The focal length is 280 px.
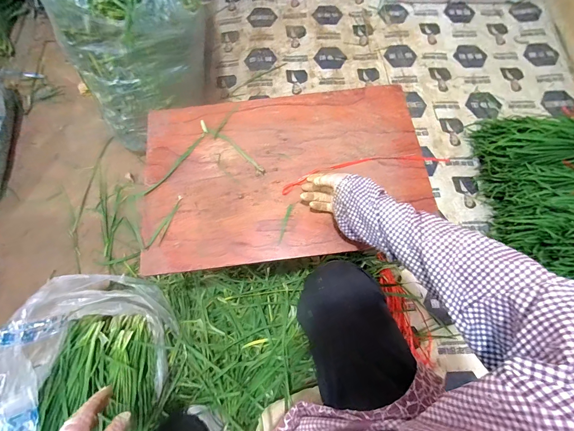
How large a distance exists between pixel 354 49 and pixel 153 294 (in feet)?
3.87

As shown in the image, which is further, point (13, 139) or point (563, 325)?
point (13, 139)

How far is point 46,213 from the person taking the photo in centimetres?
105.2

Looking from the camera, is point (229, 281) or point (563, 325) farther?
point (229, 281)

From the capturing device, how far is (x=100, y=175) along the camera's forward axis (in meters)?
1.09

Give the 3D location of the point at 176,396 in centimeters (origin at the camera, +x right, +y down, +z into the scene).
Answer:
(-27.5, 45.2, 69.1)

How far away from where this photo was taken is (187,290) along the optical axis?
806 millimetres

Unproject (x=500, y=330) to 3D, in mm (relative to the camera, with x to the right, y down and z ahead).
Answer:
(243, 132, 316)

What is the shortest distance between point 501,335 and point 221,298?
60.0cm

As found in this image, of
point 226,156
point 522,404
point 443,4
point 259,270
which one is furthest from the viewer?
point 443,4

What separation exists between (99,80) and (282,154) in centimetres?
58.4

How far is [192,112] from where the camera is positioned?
0.66 m

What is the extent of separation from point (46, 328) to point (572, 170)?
1.46 metres

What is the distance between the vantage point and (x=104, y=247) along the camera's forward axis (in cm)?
99.0

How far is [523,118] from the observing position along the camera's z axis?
890 mm

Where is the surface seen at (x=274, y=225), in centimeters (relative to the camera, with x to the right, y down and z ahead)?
(-2.6, 2.0, 55.8)

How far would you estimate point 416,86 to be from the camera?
42.54 inches

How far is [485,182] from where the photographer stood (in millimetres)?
950

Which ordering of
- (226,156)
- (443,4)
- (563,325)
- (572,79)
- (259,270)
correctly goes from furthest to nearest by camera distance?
(443,4) > (572,79) > (259,270) > (226,156) > (563,325)

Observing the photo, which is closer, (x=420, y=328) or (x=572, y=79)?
(x=420, y=328)

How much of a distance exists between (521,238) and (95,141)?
1.52 m

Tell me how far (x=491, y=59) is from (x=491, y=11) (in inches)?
9.08

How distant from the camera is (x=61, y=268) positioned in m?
0.95
